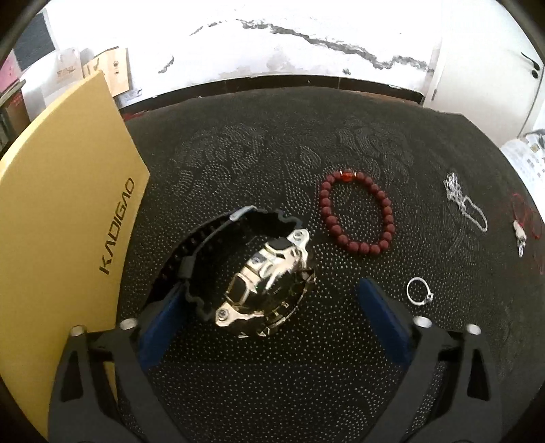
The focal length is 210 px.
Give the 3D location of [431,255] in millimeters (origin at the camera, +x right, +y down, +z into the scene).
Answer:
(117, 26, 121)

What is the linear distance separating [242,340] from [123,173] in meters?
0.136

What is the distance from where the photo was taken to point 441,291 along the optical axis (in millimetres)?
106

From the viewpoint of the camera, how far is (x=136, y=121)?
23.6cm

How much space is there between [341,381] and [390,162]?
0.186m

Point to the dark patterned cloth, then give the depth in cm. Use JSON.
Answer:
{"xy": [273, 375], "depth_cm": 8.8}

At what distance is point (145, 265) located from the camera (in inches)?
4.76

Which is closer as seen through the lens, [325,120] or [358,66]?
[325,120]

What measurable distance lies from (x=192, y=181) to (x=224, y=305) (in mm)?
119

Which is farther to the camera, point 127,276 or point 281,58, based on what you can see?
point 281,58

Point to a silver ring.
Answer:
(419, 290)

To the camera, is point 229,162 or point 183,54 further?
point 183,54

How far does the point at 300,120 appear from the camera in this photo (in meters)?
0.208

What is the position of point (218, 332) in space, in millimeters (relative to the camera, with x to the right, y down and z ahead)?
(-30, 62, 101)

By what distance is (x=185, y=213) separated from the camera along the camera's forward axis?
0.144 meters

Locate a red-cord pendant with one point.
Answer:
(519, 232)

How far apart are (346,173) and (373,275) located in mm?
81

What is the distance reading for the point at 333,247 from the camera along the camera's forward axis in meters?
0.129

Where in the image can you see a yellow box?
[65, 218]

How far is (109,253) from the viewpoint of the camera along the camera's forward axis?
4.03 inches

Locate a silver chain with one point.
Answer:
(467, 204)

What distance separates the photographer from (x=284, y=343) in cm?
9.8

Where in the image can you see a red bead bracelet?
(358,213)
